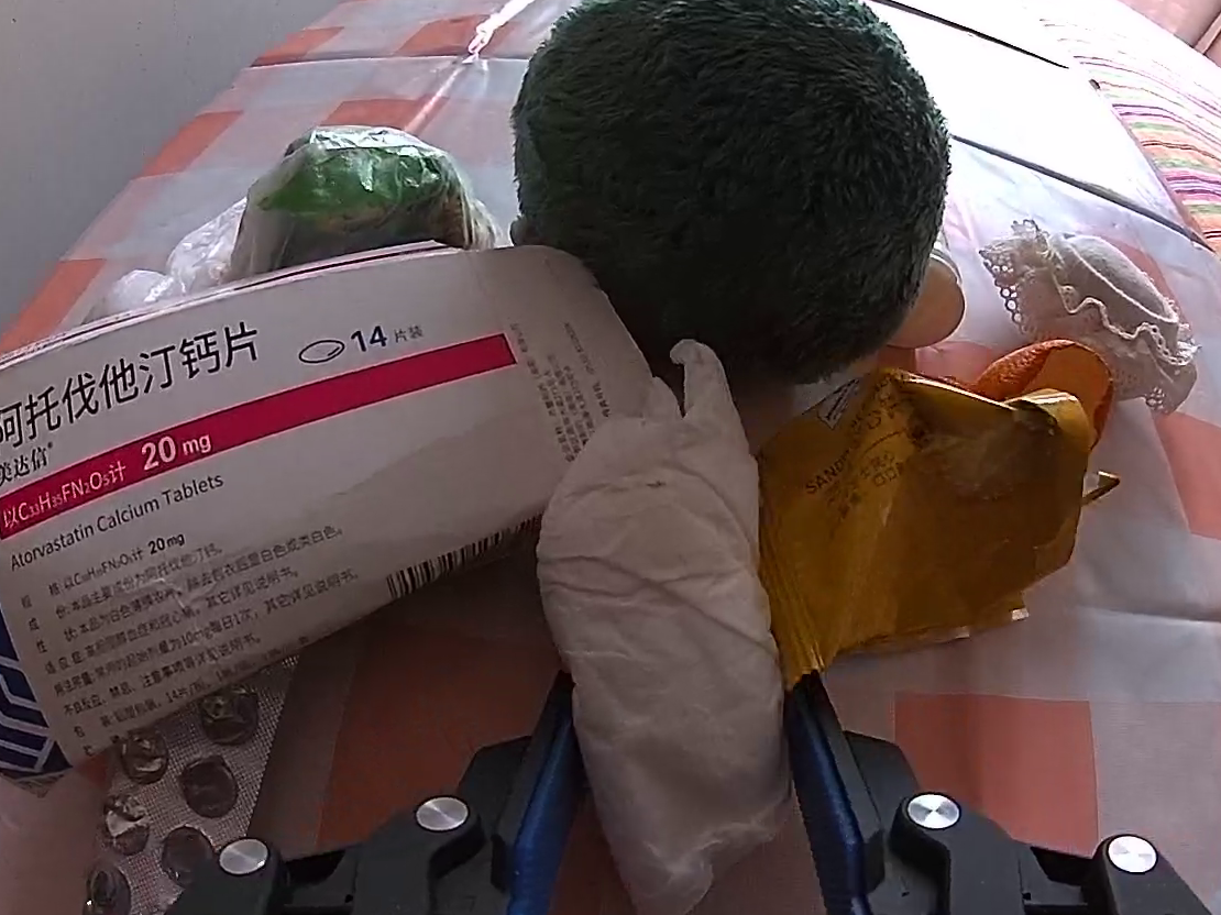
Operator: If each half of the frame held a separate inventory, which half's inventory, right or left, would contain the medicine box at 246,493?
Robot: left
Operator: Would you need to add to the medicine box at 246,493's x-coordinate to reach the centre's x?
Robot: yes
